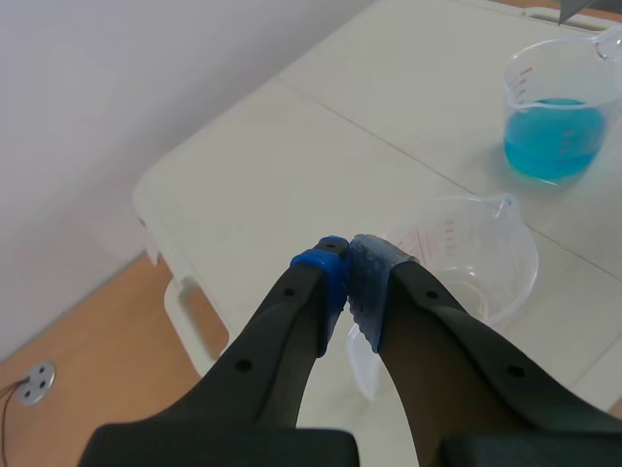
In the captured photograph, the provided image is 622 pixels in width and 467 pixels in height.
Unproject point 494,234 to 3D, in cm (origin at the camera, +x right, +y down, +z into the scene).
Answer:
(11.9, -0.4, 25.2)

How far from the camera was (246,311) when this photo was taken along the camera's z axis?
354 millimetres

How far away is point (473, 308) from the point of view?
29.2cm

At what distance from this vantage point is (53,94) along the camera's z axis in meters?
0.54

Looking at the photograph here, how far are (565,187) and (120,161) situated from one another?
63.8cm

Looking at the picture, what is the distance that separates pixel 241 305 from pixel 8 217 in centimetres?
47.9

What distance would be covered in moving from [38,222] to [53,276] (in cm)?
11.7

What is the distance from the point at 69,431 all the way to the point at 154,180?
0.42 metres

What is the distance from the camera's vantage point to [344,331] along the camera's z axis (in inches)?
12.49

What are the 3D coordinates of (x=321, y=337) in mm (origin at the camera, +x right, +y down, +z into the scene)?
(2, 25, 98)

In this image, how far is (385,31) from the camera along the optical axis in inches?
21.41

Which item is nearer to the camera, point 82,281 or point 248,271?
point 248,271

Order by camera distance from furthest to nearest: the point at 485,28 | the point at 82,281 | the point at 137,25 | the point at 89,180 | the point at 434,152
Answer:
1. the point at 82,281
2. the point at 89,180
3. the point at 137,25
4. the point at 485,28
5. the point at 434,152

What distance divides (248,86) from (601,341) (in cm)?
65.4

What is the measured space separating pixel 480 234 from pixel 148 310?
1.942ft

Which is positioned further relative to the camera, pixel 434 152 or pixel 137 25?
pixel 137 25

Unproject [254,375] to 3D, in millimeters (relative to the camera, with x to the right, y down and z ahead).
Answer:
(-10, 22, 61)

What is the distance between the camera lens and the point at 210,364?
1.135ft

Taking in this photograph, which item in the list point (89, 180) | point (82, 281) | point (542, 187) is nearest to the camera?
point (542, 187)

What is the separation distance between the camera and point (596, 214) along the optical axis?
0.30 meters

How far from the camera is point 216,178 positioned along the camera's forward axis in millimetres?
477

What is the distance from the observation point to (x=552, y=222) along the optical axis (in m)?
0.31

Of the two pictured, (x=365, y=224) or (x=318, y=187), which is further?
(x=318, y=187)
